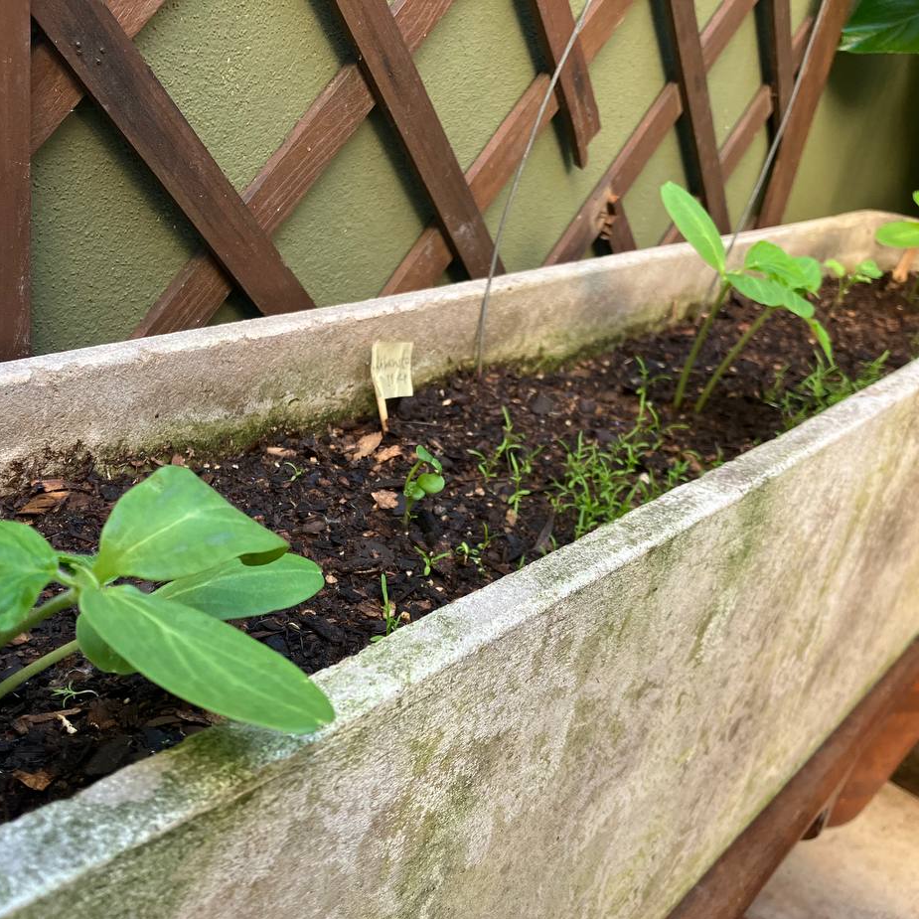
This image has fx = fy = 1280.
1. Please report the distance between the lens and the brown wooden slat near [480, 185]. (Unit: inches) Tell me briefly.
It's about 27.1 inches away.
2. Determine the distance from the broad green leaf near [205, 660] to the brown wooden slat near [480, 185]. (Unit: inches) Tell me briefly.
Estimated: 16.9 inches.
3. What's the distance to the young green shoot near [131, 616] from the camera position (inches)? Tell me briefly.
Roughly 12.9 inches from the viewpoint.
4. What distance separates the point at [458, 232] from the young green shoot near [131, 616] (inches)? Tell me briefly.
Close to 15.9 inches.
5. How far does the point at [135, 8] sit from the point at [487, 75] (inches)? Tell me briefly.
About 8.8 inches.
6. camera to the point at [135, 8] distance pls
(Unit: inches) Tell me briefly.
Close to 20.2 inches.
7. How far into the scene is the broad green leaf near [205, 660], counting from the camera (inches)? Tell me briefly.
Estimated at 12.7 inches.
